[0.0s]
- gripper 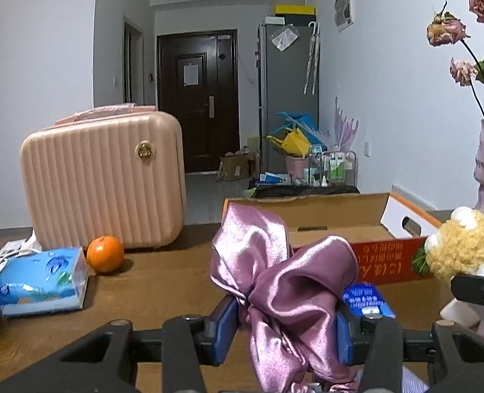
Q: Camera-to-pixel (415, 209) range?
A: 512 millimeters
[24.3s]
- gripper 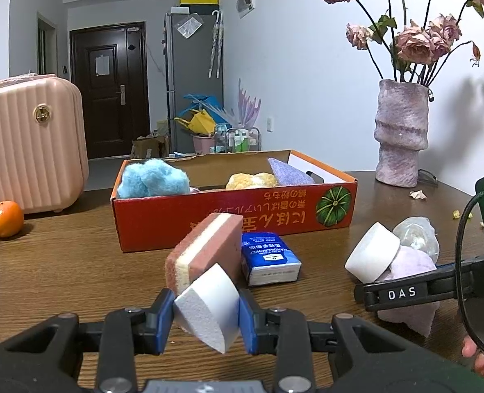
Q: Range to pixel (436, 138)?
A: 738 millimeters
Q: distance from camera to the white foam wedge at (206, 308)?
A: 124 millimeters
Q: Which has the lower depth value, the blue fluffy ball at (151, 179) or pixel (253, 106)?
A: The blue fluffy ball at (151, 179)
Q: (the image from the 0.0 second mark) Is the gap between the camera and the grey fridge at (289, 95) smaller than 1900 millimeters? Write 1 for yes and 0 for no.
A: 0
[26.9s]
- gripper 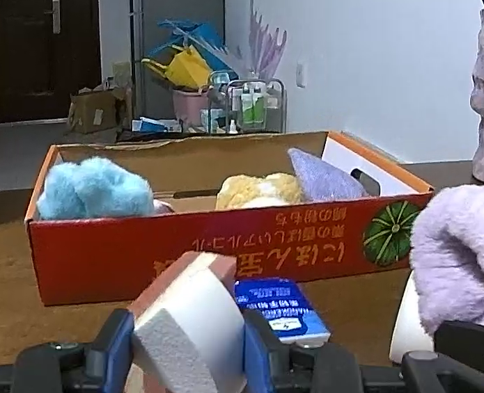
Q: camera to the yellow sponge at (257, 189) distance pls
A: 459 millimeters
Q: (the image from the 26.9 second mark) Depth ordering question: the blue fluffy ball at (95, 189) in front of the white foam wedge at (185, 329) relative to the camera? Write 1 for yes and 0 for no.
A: 0
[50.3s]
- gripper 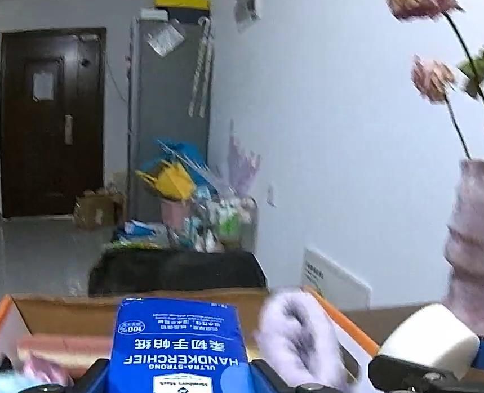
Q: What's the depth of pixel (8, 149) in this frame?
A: 4081 millimeters
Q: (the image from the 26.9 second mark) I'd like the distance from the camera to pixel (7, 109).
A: 4444 millimeters
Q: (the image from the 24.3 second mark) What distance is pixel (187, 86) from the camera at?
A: 2878 millimeters
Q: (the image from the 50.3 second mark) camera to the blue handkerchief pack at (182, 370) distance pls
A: 133 millimeters
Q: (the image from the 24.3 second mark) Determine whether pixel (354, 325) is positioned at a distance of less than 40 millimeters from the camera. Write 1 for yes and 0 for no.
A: 0
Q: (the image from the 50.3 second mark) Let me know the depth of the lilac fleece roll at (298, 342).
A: 286 millimeters
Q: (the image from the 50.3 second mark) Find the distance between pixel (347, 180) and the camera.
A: 1300 millimeters
